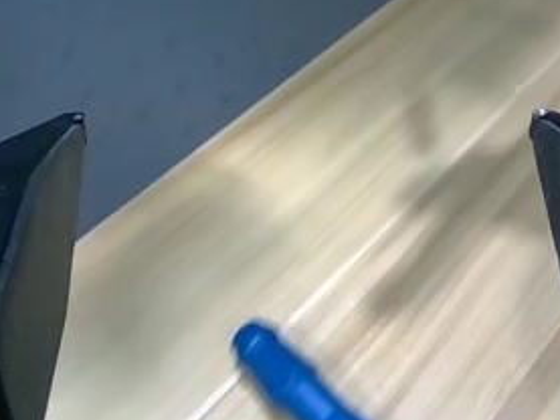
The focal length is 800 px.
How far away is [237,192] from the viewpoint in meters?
0.37

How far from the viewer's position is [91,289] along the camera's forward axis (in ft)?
1.11

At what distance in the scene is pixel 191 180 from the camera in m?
0.37

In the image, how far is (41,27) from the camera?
0.850 ft

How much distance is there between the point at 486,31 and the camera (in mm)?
423

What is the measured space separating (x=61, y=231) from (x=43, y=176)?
1.1 centimetres

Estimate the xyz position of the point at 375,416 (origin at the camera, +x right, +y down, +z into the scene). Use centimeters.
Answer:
(3.3, 7.1, 28.5)

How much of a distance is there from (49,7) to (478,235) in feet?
0.63

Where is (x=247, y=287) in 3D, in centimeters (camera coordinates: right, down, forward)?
(-1.3, 3.1, 33.1)

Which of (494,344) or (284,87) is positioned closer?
(494,344)

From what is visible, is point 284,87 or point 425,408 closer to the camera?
point 425,408

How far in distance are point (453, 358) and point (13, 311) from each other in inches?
8.99

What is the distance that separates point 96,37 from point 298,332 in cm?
13.5

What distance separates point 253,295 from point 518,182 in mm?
125

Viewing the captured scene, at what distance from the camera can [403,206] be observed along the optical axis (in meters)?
0.35

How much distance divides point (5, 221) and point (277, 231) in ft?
0.84

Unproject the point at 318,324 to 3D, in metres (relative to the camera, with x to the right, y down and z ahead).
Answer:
(0.015, 0.043, 0.314)

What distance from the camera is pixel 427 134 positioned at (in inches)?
14.85

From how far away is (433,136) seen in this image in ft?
1.24

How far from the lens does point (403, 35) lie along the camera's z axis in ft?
1.41
